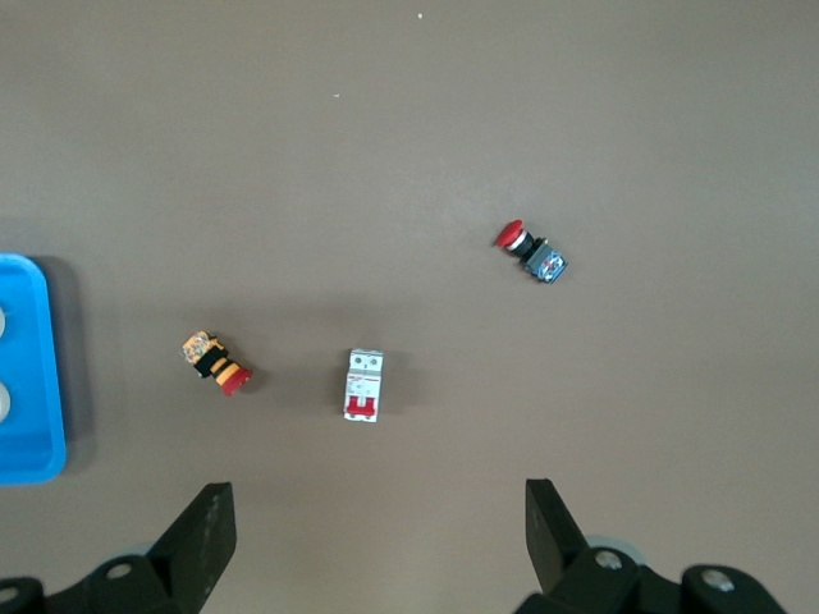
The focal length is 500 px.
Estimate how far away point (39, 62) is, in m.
0.536
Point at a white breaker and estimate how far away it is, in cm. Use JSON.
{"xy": [362, 393], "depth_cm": 53.3}
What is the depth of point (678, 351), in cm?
60.9
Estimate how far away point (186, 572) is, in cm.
11.8
